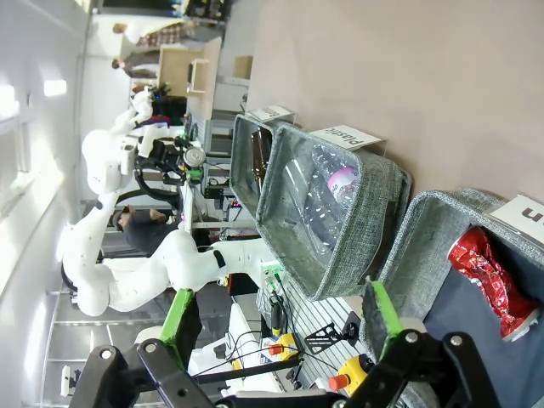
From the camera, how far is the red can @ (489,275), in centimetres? 25
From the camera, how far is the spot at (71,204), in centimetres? 440
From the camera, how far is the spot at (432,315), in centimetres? 35
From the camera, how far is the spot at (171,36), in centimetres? 410
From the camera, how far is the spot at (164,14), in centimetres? 434
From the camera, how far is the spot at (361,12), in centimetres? 46
